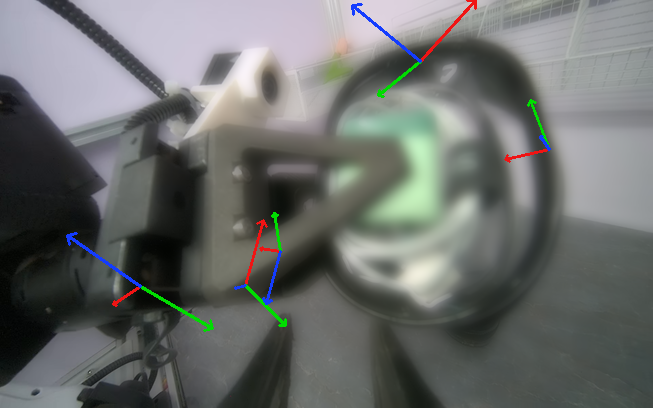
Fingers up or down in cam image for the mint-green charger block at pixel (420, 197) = up
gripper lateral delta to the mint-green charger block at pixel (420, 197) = 3 cm right
